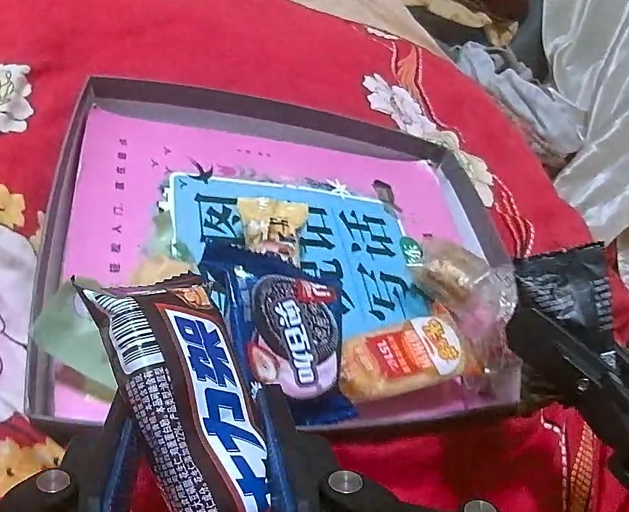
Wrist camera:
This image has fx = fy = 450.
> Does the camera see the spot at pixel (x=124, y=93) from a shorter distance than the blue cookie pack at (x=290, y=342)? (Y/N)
N
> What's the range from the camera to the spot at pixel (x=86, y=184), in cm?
The range from the camera to the spot at pixel (x=86, y=184) is 23.2 centimeters.
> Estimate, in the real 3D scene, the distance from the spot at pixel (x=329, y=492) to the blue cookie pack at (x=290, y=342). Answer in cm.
The direct distance between the spot at pixel (x=329, y=492) and the blue cookie pack at (x=290, y=342) works out to 10.0 centimeters.
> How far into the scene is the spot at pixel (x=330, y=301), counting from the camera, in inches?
The spot at pixel (x=330, y=301) is at a depth of 7.6 inches.
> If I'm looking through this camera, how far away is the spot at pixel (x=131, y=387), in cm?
The depth of the spot at pixel (x=131, y=387) is 8.8 centimeters.
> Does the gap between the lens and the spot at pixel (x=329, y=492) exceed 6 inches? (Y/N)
N
